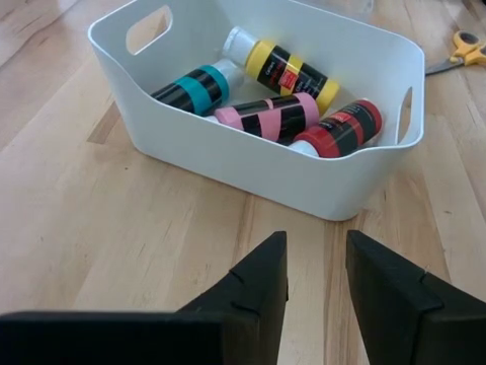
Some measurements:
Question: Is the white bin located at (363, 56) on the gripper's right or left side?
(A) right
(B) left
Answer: A

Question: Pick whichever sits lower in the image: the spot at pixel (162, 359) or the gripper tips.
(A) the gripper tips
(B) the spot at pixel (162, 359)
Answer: B

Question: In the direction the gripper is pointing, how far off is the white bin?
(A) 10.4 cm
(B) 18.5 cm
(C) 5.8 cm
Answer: B

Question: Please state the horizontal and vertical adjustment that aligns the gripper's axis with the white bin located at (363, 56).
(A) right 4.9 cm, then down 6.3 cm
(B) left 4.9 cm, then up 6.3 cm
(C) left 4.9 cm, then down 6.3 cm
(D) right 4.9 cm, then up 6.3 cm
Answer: D

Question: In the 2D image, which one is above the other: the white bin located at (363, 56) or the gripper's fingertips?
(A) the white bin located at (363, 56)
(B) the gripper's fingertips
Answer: A

